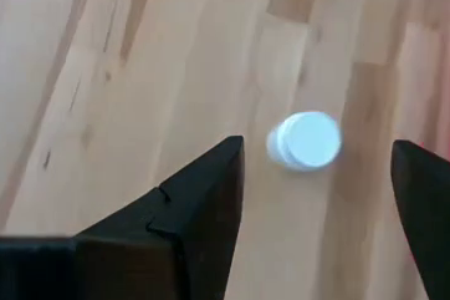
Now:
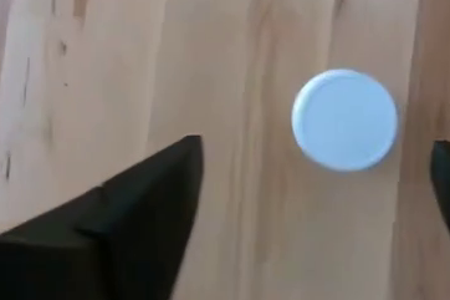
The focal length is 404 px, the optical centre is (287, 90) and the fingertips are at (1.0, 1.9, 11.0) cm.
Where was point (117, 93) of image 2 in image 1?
[144, 115]
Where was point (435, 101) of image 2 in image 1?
[354, 142]
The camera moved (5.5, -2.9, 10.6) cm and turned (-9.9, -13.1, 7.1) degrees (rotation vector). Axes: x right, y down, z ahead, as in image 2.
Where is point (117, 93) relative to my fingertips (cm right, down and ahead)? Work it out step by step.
In image 1: (144, 115)
Lens distortion: small
Corrected for the turn = (144, 115) rotated by (9.9, 13.1, -7.1) degrees = (241, 56)
Parallax in x = 241 − 117 = 124 px
Pixels from centre = 241 − 287 = -46 px
Depth = (focal length × move right − pixels from centre × move ahead) ÷ parallax = (404 × 5.5 − (-46) × 10.6) ÷ 124 = (2222 − (-487.6)) ÷ 124 = 2709.6 ÷ 124 = 21.9 cm
Right of the camera = (x − centre x) × depth ÷ focal length = (117 − 287) × 21.9 ÷ 404 = -9.2 cm
Down from the camera = (y − centre y) × depth ÷ focal length = (93 − 90) × 21.9 ÷ 404 = 0.2 cm
Offset = (right, down, depth) − fingertips = (-9.2, 0.2, 21.9) − (1.0, 1.9, 11.0) = (-10.2, -1.7, 10.9) cm
Between the fingers? no
